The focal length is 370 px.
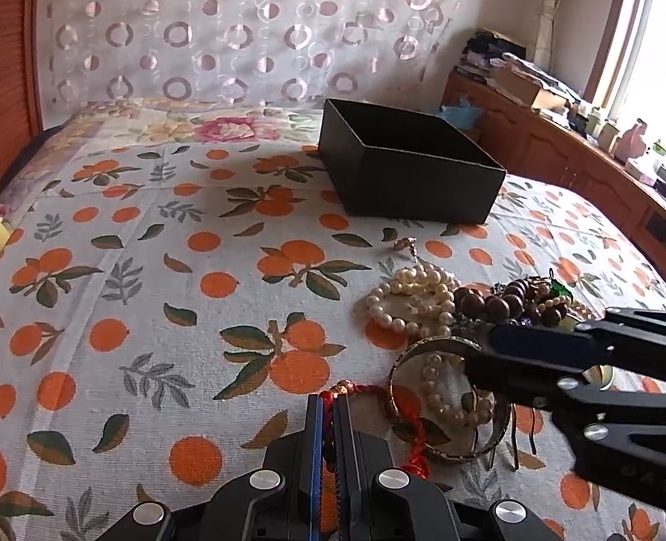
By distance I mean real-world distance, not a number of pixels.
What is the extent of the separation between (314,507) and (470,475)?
103 millimetres

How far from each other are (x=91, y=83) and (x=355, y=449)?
2264mm

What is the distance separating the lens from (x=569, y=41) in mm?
1550

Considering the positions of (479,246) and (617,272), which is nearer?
(479,246)

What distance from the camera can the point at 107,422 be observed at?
126 millimetres

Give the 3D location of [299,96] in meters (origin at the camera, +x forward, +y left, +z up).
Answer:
(2.002, 0.186, 1.017)

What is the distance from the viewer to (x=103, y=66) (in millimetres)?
1525

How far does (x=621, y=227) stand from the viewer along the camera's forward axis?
111.1 cm

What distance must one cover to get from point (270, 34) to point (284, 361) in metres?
2.06

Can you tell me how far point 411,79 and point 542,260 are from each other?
2109 mm

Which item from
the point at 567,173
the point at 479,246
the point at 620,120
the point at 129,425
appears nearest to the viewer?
the point at 129,425

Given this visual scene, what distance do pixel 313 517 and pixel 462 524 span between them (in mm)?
32

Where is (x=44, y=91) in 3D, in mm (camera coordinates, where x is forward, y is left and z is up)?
(1452, 1591, 1072)

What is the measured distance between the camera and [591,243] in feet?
1.17

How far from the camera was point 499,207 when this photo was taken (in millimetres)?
354

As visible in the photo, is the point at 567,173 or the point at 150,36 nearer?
the point at 567,173

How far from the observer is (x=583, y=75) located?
1530 mm

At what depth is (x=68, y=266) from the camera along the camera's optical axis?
0.617ft

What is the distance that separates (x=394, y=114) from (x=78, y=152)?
0.83 m

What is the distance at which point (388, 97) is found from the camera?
2.08 m

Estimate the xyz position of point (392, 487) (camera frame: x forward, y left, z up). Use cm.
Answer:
(6.9, -1.3, -4.5)

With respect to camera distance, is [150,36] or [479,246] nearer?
[479,246]

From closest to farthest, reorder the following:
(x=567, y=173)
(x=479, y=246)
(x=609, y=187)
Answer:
(x=479, y=246) < (x=609, y=187) < (x=567, y=173)
